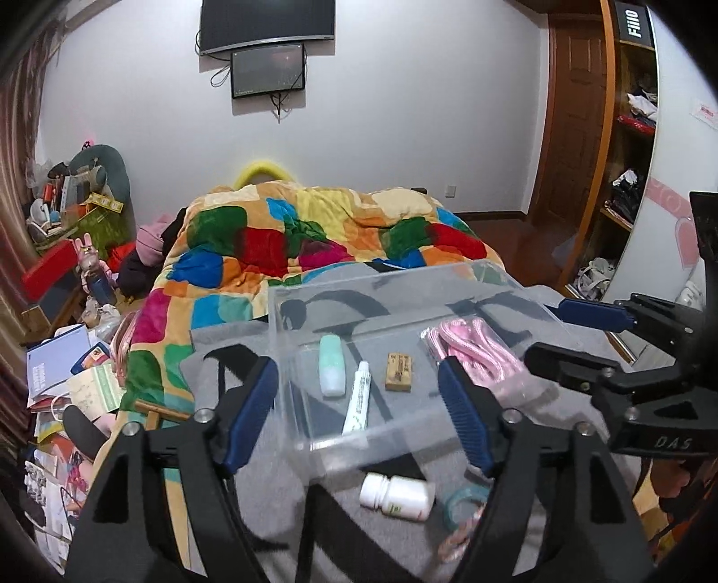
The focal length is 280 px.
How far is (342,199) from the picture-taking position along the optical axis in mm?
829

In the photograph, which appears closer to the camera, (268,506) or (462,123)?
(268,506)

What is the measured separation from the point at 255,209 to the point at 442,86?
1.568 metres

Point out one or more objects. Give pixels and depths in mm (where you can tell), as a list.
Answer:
- tan block [398, 371]: 251 mm
- white pill bottle [397, 491]: 146 mm
- mint tube [331, 371]: 247 mm
- clear plastic box [287, 323]
- patchwork quilt [305, 242]: 731 mm
- teal tape ring [465, 505]

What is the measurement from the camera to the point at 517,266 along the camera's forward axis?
1.585 m

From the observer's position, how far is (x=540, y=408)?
0.215 metres

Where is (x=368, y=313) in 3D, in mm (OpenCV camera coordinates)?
(10, 25, 300)

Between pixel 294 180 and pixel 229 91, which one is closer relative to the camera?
pixel 229 91

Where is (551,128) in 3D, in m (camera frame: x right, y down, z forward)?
(1.554, -1.307, 1.530)

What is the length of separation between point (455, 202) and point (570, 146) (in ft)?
3.628

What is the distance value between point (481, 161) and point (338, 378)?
2142 millimetres

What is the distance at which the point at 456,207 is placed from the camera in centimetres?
203.6

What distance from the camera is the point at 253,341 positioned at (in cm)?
29.8

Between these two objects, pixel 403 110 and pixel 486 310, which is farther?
pixel 403 110

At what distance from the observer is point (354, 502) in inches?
6.29

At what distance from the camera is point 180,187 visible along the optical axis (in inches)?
52.11

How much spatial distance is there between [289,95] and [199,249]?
118.4 centimetres

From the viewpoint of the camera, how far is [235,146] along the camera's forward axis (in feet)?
4.313
